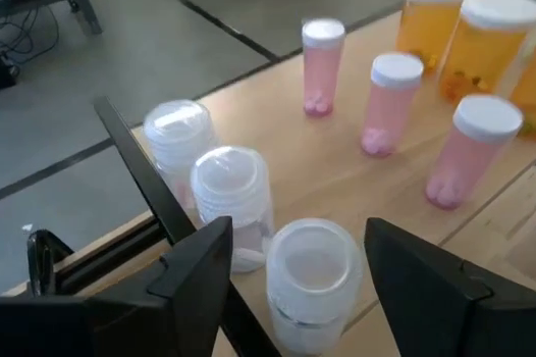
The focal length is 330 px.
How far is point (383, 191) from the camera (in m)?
0.201
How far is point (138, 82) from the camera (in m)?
2.018
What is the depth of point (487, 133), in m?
0.147
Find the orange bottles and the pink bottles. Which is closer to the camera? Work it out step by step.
Orange bottles: pixel (486, 41), depth ~ 21.5 cm
Pink bottles: pixel (389, 102), depth ~ 18.7 cm
Depths: 18.7 < 21.5
Closer to the camera: pink bottles
